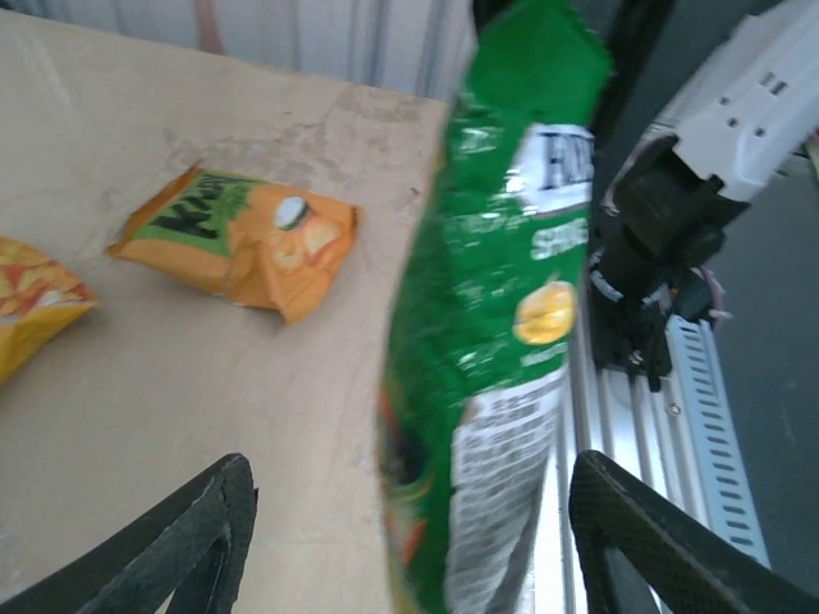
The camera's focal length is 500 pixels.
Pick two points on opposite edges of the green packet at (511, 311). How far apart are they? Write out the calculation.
True span ≈ 3.1 cm
Edge pixels: (398, 292), (572, 322)
Apparent span = √((572 - 398)² + (322 - 292)²) = 177 px
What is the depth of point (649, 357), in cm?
43.2
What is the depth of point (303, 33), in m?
0.644
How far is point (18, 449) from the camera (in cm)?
32.8
